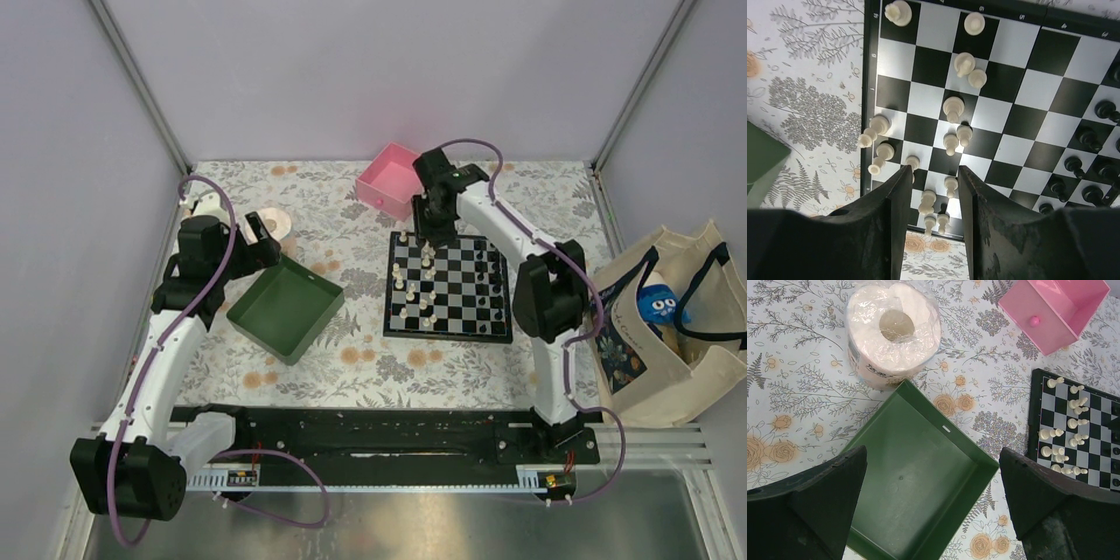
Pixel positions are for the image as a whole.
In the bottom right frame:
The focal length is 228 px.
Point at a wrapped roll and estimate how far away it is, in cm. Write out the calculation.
Location: (893, 329)
Edge pixels: (849, 337), (940, 334)
Apparent size = sqrt((940 - 849)^2 + (337 - 334)^2) = 91 px
Real size ≈ 10.4 cm
Distance = focal length * real size / apparent size = 228 * 10.4 / 91 = 26.1 cm
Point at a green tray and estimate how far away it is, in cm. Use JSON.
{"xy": [910, 513], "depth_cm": 33.6}
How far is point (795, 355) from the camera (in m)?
0.314
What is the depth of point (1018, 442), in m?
0.419
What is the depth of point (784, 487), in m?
0.078
